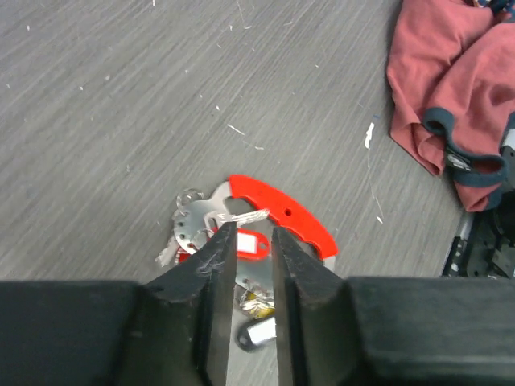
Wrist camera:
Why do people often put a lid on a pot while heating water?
A lid keeps the heat in, so the water boils sooner.
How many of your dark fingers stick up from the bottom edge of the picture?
Two fingers
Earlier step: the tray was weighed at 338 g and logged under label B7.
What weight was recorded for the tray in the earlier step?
338 g
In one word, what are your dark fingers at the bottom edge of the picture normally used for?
Gripping
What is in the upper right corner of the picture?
It is a bunched-up piece of reddish fabric with dark straps on it.
How far forward along the gripper's pointing direction does the point seen at (249, 244) sit relative to the gripper's fingertips? Round it. Spell it out.
Four centimetres.
